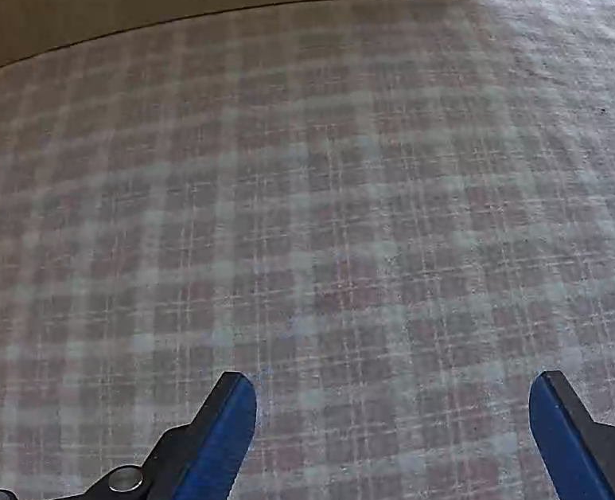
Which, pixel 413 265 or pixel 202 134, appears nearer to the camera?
pixel 413 265

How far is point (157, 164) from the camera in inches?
12.58

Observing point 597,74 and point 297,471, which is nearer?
point 297,471

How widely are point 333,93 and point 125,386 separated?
23.6 centimetres

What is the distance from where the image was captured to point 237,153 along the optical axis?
0.317 m

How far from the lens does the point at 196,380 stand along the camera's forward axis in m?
0.254

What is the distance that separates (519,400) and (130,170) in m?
0.281

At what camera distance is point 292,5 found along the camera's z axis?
15.10 inches

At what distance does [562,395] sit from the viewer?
0.295 feet

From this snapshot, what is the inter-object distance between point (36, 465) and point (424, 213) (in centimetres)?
28.0

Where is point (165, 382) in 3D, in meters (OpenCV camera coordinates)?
(-0.080, 0.071, 0.255)

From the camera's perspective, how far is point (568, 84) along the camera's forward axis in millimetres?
328

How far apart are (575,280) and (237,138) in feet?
0.770

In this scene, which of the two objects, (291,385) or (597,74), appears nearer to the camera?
(291,385)

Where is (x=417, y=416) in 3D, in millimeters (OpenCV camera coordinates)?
(53, 84, 234)

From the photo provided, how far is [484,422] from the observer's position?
22.8 centimetres

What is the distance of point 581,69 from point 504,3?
0.098m

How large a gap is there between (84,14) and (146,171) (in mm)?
193

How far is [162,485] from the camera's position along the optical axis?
0.246 feet

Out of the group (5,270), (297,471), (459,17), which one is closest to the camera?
(297,471)

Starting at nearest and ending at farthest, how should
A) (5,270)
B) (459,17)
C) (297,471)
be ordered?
(297,471)
(5,270)
(459,17)

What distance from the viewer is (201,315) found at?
0.270 metres

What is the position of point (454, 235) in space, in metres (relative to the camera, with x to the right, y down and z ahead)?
(0.086, -0.009, 0.277)
